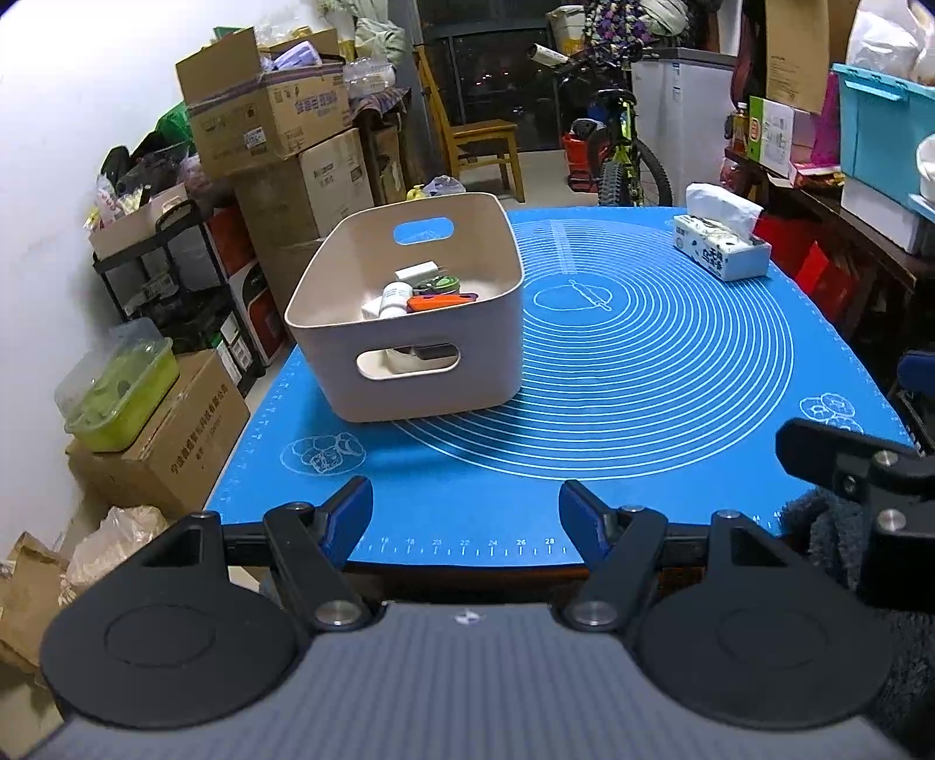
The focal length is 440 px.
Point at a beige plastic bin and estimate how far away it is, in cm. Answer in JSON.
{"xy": [326, 304], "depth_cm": 44.3}
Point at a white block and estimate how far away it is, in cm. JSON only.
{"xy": [416, 270], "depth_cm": 53.0}
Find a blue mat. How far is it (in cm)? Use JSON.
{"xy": [643, 373], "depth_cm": 40.1}
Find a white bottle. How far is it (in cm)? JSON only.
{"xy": [392, 300], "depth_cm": 45.1}
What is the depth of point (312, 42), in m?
1.00
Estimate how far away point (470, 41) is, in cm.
246.9
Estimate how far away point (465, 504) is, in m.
0.32
